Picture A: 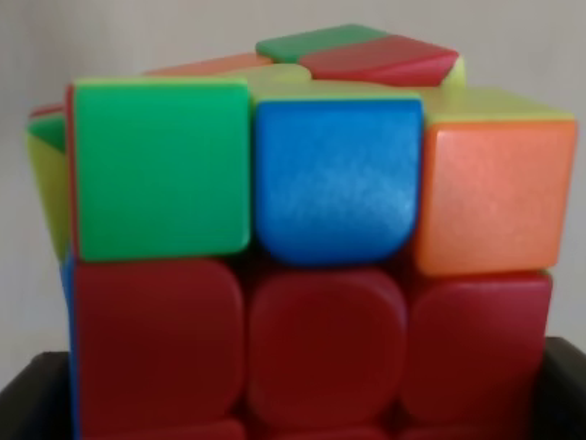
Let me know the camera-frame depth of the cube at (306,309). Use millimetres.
Close to 89mm.
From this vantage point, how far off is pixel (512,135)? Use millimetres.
Looks like 90mm.
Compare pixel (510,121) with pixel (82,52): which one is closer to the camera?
Pixel (510,121) is closest.
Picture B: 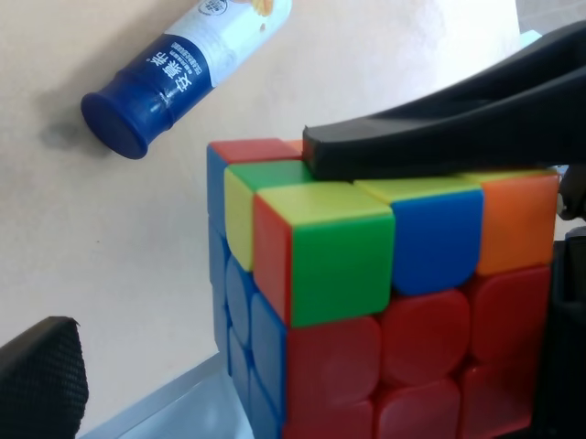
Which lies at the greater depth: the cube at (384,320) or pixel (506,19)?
I think pixel (506,19).
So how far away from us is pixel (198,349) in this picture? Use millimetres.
Roughly 416mm.
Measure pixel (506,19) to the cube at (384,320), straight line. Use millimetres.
~739mm
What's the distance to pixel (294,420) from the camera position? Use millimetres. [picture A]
93mm or so.
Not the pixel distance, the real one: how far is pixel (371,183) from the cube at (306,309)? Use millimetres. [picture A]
roughly 14mm
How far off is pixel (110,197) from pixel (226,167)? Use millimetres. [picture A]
Straight line: 11mm.
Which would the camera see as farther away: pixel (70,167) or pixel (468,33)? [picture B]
Pixel (468,33) is farther.
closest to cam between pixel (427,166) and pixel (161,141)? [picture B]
Pixel (427,166) is closer.
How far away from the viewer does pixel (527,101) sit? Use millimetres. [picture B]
104mm from the camera.
